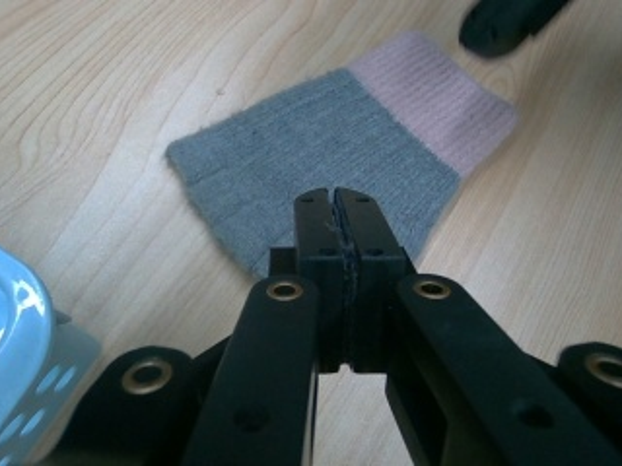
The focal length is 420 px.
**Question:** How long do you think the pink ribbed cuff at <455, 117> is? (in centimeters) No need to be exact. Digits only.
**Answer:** 9

